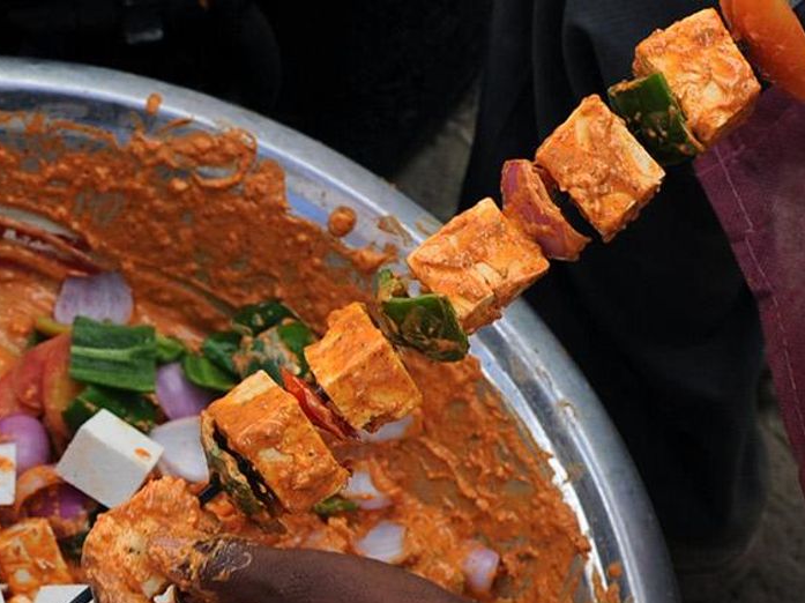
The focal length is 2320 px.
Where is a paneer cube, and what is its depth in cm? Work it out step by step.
Pixel: (601, 165)
Endpoints: (569, 116), (632, 220)
Size in pixels = √((632 - 569)² + (220 - 116)²) = 122 px
Physical size ≈ 4.4 cm
Depth = focal length × physical size / size in pixels = 2320 × 4.4 / 122 = 83.7 cm
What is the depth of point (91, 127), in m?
1.041
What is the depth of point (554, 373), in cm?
101.2
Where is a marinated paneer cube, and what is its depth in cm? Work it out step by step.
Pixel: (278, 443)
Endpoints: (232, 389), (326, 498)
Size in pixels = √((326 - 232)² + (498 - 389)²) = 144 px
Physical size ≈ 5.0 cm
Depth = focal length × physical size / size in pixels = 2320 × 5.0 / 144 = 80.6 cm
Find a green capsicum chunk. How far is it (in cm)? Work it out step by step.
Pixel: (655, 118)
Endpoints: (625, 81), (688, 158)
Size in pixels = √((688 - 625)² + (158 - 81)²) = 99 px
Physical size ≈ 3.7 cm
Depth = focal length × physical size / size in pixels = 2320 × 3.7 / 99 = 86.7 cm
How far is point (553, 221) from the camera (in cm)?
84.1
